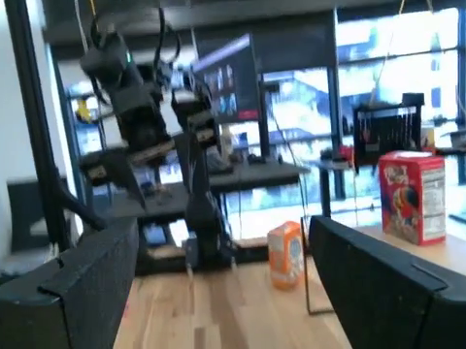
**Question:** How big is the sideways gap from the hand to the red box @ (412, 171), and which way in millimetres? Answer in JSON. Use signs: + is right.
**Answer:** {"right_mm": 282}

**Question:** Along the approach direction, how far is the red box past the fingertips in millimetres? Answer in JSON.
**Answer:** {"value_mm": 307}

